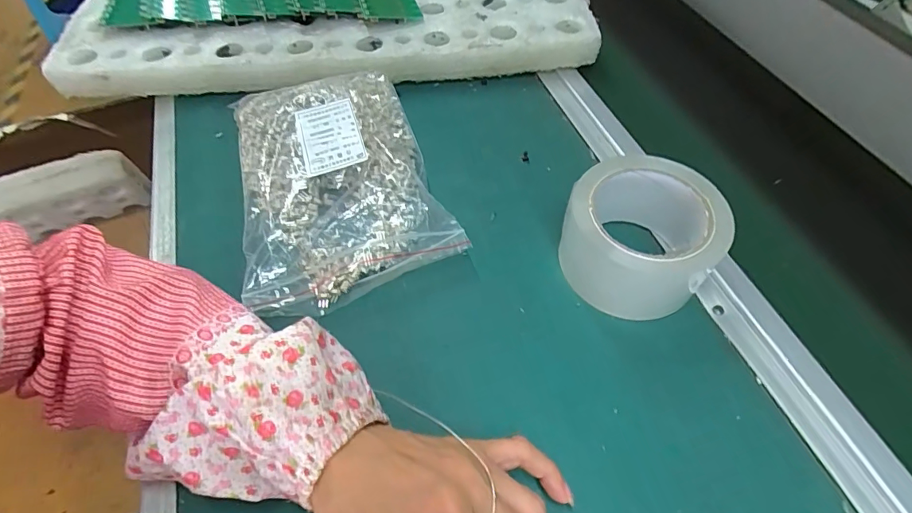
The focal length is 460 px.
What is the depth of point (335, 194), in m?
0.373
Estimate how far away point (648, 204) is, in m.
0.301
